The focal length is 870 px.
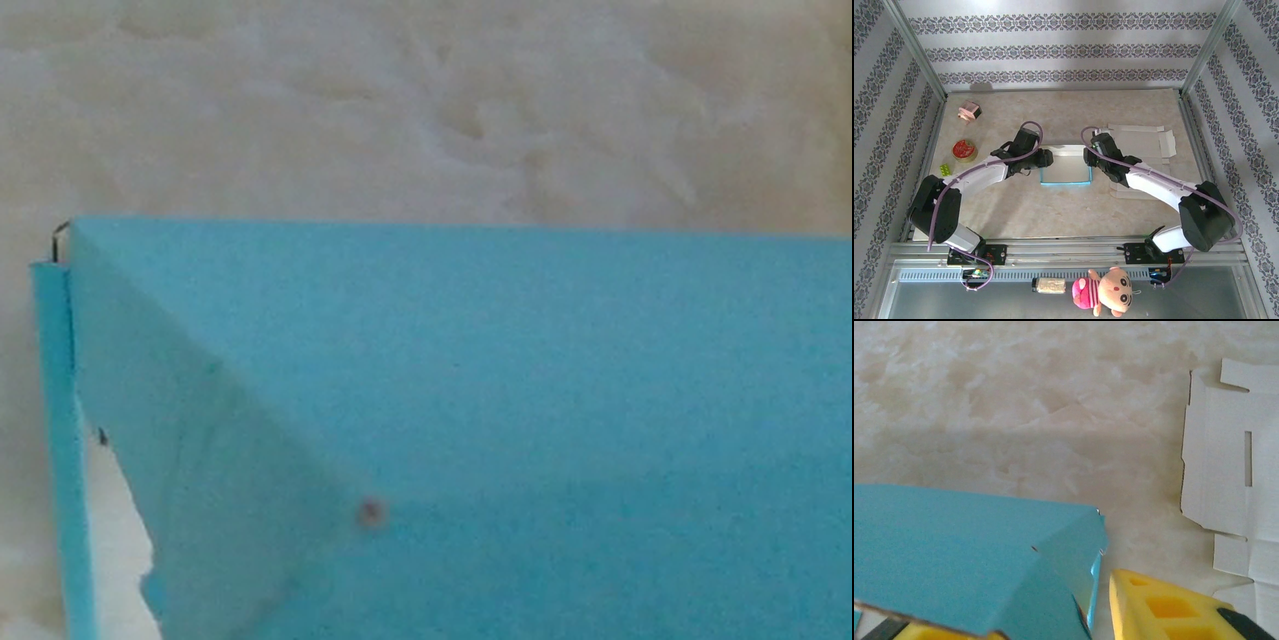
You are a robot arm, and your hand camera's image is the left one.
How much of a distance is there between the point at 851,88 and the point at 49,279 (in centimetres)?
25.4

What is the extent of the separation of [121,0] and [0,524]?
0.359 ft

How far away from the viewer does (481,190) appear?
8.57 inches

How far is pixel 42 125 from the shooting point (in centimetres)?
17.3

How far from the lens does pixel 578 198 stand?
231mm

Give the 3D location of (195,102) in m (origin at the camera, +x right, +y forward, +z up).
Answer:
(-0.049, 0.188, 0.046)

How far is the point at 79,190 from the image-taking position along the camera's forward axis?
0.572 feet

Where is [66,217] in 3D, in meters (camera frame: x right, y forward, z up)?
(-0.071, 0.172, 0.020)

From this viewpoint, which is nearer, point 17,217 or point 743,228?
point 17,217

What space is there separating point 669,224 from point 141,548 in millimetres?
163

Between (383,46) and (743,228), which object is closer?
(383,46)

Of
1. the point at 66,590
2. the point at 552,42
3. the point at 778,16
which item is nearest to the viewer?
the point at 66,590

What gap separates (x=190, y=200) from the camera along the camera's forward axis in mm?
184

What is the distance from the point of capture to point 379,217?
0.204 m

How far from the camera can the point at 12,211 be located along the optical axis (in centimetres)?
16.8

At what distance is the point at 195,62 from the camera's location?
0.623 feet

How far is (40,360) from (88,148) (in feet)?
0.146

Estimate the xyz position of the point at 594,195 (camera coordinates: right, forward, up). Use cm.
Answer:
(4.5, 23.4, 3.2)

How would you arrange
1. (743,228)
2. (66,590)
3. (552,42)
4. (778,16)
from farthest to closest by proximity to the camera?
(778,16)
(743,228)
(552,42)
(66,590)

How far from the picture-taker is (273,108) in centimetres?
19.6

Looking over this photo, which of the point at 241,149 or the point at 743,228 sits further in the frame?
the point at 743,228

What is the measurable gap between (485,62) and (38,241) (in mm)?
117

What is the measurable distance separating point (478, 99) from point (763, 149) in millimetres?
99
